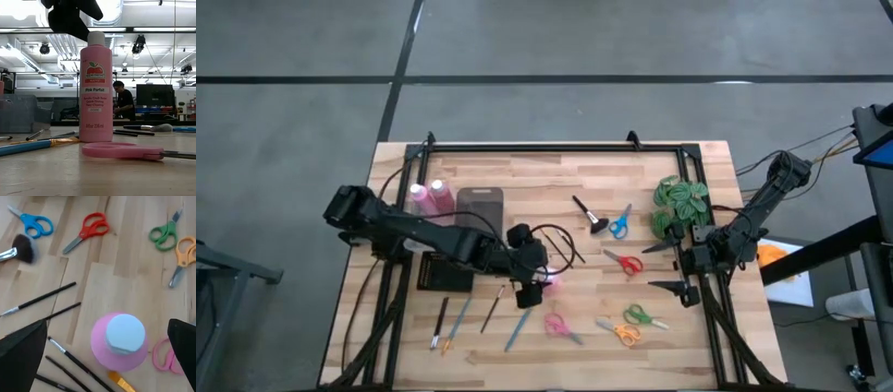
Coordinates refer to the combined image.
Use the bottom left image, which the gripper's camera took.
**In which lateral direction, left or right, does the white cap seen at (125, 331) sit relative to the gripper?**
right

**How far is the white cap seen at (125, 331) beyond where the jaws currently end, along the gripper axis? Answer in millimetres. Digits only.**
9

